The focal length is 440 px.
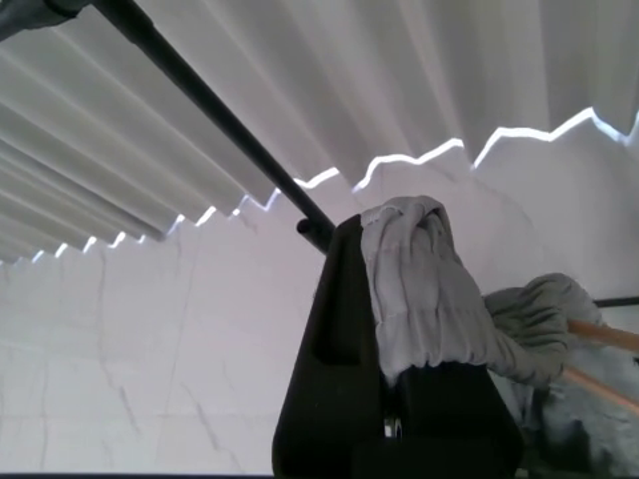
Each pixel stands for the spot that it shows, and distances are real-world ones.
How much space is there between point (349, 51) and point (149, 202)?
3.473 ft

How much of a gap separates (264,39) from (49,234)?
1.524 meters

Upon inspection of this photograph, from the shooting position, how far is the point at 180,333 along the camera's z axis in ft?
5.408

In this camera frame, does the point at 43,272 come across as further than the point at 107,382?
Yes

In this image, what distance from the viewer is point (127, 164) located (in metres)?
1.552

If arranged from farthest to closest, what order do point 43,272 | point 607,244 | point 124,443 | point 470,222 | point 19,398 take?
point 43,272, point 19,398, point 124,443, point 470,222, point 607,244

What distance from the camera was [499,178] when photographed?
4.353 ft

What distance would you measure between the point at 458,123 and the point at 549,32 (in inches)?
12.46

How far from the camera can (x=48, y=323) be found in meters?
2.037

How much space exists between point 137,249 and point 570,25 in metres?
1.816

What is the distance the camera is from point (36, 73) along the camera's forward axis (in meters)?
1.190

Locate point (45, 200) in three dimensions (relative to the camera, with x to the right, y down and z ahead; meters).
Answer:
(-1.071, -0.154, 1.721)

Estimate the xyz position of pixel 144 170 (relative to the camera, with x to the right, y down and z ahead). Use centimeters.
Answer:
(-63.6, -25.0, 159.7)

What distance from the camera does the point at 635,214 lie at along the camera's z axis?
1103mm

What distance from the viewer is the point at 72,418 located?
1.696 metres

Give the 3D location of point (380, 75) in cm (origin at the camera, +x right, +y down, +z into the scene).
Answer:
(16.7, -45.0, 117.6)

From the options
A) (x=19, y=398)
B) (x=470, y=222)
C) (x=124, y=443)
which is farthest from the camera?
(x=19, y=398)

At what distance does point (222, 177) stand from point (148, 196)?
12.79 inches

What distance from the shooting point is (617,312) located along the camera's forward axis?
103.0 cm

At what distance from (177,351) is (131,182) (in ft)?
2.150

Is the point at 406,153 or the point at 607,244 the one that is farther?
the point at 406,153

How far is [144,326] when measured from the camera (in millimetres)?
1752

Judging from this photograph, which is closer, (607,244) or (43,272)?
(607,244)
